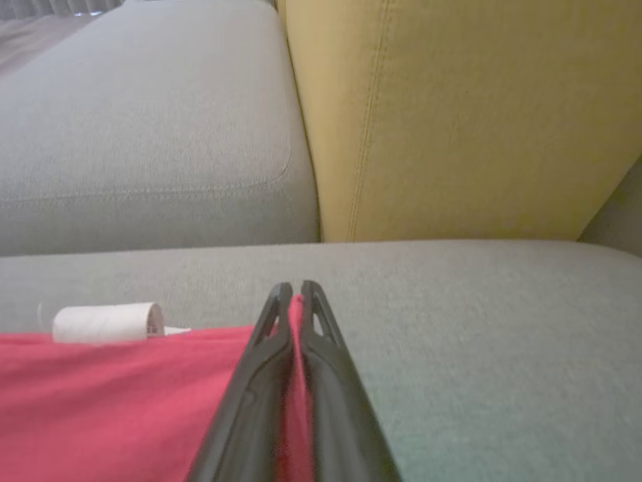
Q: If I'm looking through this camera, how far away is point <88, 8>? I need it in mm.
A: 2752 millimetres
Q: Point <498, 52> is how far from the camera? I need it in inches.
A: 10.3 inches
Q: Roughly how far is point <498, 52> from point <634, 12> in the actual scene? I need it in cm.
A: 9.6 centimetres
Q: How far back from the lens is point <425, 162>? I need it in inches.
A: 12.6 inches
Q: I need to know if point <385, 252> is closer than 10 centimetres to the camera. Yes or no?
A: no
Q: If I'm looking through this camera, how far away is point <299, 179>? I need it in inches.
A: 17.0 inches
